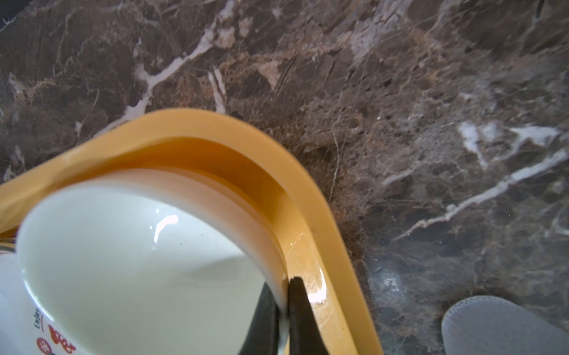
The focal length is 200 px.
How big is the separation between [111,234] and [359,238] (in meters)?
0.14

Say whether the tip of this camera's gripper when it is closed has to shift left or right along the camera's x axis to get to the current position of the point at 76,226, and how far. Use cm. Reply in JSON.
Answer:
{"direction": "left", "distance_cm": 8.5}

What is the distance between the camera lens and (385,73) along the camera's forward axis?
4.33 inches

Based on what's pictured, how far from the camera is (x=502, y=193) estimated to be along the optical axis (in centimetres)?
11.1

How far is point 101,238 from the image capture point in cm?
9.4

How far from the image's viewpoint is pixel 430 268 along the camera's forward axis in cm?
12.7

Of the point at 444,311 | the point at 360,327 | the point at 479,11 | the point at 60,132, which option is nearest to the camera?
the point at 360,327

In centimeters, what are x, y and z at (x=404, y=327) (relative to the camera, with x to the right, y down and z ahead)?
(8.4, 9.9, 13.9)

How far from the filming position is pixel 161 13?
0.419 ft

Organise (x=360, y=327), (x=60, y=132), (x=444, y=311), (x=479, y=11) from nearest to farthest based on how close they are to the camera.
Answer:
(x=360, y=327)
(x=479, y=11)
(x=444, y=311)
(x=60, y=132)

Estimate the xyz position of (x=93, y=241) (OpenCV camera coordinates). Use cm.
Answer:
(-8.9, 2.9, 9.2)

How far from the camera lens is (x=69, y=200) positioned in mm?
71

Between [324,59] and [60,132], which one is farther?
[60,132]

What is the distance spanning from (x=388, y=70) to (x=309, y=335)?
0.400 feet

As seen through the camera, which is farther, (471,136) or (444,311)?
(444,311)

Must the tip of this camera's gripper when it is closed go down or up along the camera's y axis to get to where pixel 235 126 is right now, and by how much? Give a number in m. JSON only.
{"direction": "up", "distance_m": 0.064}

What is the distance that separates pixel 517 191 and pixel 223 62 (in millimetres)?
183

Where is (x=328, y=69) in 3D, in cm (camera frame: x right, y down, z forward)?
(2.5, -5.8, 11.5)

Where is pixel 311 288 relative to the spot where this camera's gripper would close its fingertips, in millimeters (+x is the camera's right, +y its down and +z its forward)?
(21, 25, 48)

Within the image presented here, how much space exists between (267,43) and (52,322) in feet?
0.56

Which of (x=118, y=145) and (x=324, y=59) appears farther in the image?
(x=324, y=59)

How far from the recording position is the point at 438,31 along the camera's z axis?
10.2cm

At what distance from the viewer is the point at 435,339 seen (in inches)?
5.35

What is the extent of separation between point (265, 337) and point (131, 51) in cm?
17.8

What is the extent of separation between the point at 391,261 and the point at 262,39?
0.15m

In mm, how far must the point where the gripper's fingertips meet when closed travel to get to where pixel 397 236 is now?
81

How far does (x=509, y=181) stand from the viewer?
0.11 meters
